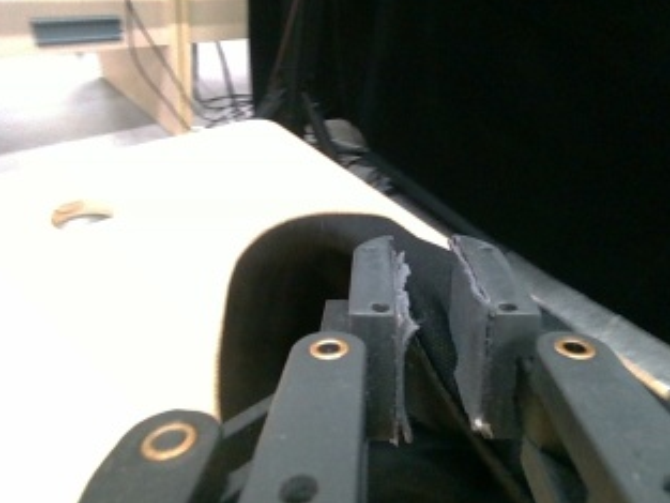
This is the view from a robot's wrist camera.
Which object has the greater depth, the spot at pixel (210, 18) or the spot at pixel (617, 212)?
the spot at pixel (210, 18)

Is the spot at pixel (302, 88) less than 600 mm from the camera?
no

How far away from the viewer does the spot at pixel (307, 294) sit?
168 mm

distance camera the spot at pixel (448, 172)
1363 mm

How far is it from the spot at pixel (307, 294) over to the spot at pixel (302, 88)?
1270 mm

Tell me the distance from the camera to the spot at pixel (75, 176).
441 mm

